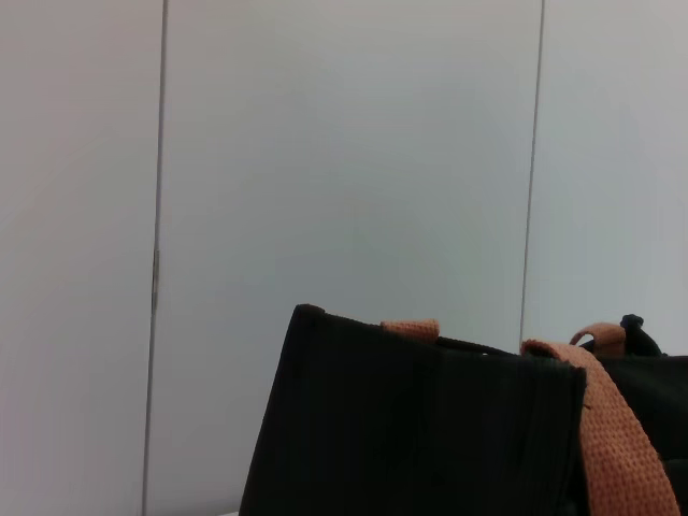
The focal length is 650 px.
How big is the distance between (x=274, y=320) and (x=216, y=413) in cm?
8.9

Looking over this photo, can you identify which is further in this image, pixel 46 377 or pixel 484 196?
pixel 484 196

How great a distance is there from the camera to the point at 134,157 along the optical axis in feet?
1.59

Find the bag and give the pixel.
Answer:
(429,430)

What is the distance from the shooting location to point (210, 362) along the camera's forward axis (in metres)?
0.53

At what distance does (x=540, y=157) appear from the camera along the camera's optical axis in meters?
0.73

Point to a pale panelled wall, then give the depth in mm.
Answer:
(345, 161), 584 mm

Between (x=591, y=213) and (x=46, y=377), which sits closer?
(x=46, y=377)

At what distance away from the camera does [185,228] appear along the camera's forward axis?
508mm

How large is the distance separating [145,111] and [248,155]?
0.286 feet

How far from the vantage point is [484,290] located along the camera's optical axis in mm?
695

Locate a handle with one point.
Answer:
(613,430)

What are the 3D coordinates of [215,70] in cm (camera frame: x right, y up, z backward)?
(-9.5, 14.9, -51.4)

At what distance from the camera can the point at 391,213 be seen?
2.027 ft

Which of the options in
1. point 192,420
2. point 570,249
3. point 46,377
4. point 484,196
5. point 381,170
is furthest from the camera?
point 570,249

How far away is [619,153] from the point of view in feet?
2.69

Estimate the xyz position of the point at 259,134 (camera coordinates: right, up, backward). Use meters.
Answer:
(-0.063, 0.104, -0.537)

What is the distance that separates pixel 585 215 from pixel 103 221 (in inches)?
21.99

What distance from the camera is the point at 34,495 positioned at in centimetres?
46.4

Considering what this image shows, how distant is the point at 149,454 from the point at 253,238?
187mm
